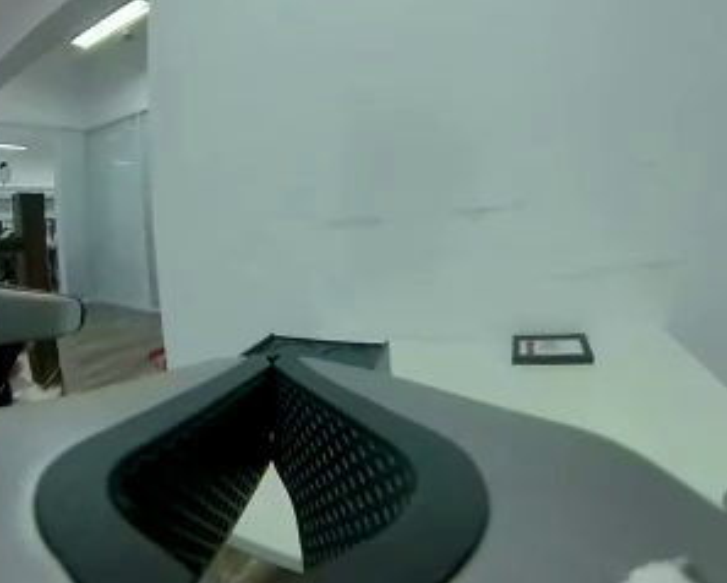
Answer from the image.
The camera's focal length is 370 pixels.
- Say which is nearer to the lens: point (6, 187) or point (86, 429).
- Point (86, 429).
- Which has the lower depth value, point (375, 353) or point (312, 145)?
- Point (375, 353).
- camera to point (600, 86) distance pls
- 63.4 cm.
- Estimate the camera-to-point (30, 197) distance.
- 144.3 cm.
